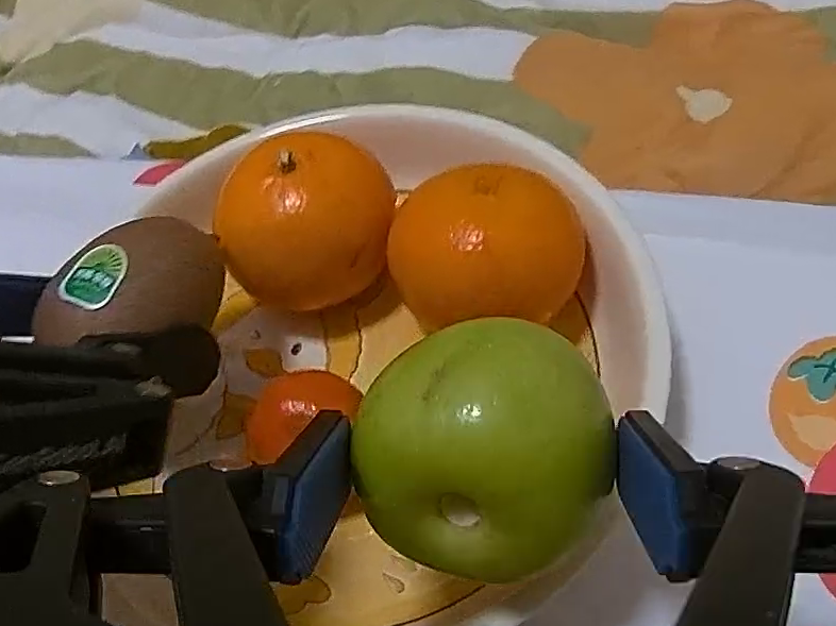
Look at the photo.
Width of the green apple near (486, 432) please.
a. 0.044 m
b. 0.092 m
a.
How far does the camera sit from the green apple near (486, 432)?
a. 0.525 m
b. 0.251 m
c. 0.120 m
c.
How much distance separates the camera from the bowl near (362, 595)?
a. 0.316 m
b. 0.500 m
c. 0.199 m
c.
